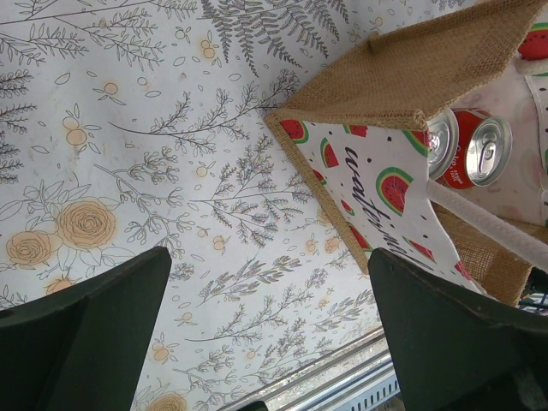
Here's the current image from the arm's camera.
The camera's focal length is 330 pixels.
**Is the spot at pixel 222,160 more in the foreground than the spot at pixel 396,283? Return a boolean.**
false

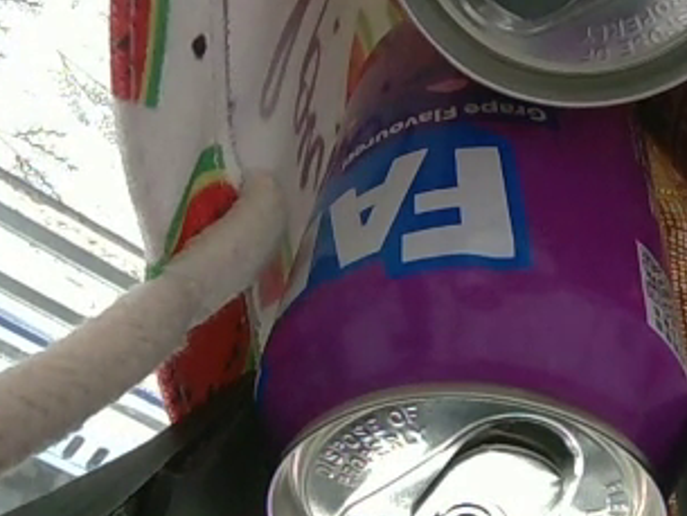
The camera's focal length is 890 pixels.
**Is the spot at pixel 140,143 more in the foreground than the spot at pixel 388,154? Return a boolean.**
true

